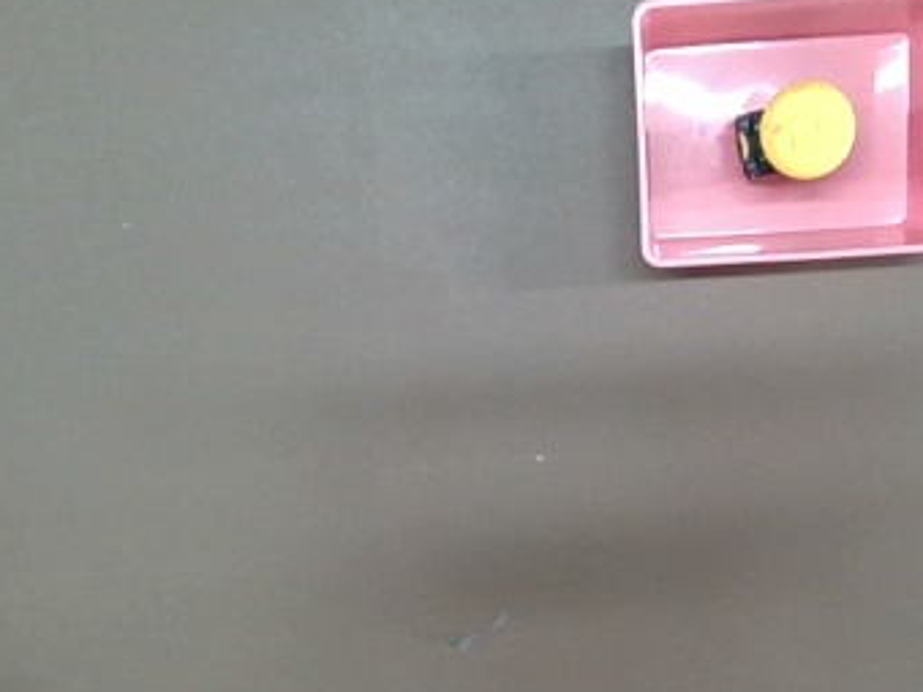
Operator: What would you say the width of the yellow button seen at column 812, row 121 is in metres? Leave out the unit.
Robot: 0.039
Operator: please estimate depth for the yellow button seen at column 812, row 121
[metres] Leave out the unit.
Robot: 0.430
